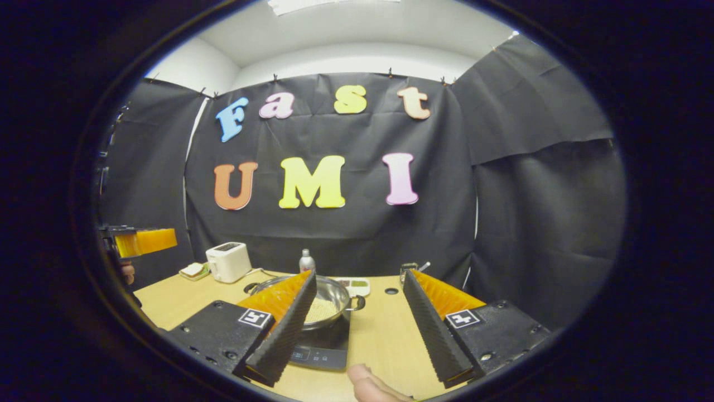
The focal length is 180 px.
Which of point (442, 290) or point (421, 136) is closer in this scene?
point (442, 290)

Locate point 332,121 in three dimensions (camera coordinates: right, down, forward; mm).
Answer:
(-148, -556, 938)

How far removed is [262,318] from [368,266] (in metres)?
0.91

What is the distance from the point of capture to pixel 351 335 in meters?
0.36

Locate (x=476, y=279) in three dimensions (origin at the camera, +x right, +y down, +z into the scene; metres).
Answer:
(0.665, 0.473, 0.762)

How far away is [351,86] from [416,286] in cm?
127.6

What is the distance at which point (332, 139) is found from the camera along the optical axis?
3.074ft

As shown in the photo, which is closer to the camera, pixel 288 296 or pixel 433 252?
pixel 288 296

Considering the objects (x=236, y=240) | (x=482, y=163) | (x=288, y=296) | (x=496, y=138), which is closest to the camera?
(x=288, y=296)

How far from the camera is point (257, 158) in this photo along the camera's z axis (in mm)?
894

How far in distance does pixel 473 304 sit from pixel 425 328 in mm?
34

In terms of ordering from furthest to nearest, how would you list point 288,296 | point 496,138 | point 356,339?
point 496,138 → point 356,339 → point 288,296

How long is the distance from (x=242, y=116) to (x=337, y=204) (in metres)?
0.97

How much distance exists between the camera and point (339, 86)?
3.104 ft

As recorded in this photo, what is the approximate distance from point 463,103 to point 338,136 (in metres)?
0.88

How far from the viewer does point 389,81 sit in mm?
960

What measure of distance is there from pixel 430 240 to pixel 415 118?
2.662ft

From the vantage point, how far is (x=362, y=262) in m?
0.91

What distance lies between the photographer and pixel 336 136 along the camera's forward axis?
93.7 centimetres

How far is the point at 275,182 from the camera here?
35.67 inches

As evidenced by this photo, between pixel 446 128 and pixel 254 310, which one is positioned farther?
pixel 446 128

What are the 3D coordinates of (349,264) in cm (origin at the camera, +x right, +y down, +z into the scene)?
(-4.5, 35.8, 91.0)

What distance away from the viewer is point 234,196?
34.59 inches
